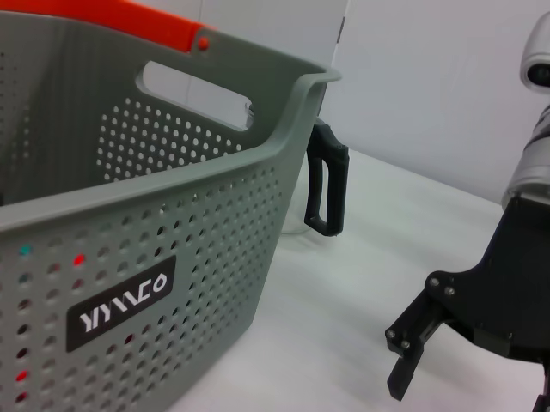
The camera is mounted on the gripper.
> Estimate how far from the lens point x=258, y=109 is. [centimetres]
37 centimetres
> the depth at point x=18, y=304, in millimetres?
170 millimetres
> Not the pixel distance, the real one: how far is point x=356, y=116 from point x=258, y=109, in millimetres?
550 millimetres
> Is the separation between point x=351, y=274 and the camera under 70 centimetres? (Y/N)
Y
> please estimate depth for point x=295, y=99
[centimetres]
27 centimetres
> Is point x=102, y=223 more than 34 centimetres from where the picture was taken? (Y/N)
N
